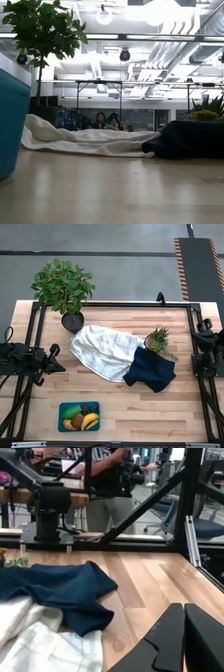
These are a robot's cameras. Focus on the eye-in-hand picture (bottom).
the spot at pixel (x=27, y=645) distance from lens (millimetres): 372
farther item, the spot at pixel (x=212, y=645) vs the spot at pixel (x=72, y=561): spot at pixel (x=72, y=561)
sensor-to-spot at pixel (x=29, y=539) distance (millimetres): 746
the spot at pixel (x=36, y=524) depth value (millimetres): 753
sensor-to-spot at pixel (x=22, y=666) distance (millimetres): 342
